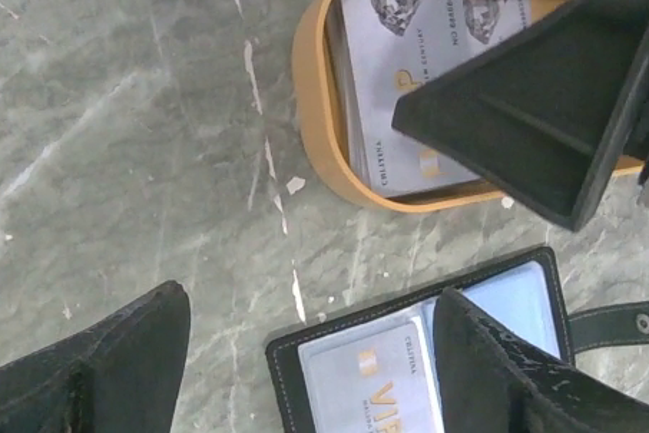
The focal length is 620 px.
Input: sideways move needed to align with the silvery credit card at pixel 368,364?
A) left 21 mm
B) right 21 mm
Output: B
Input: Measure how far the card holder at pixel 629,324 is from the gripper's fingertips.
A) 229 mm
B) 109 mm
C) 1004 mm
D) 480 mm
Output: A
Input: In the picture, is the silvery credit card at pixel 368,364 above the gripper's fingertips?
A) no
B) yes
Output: A
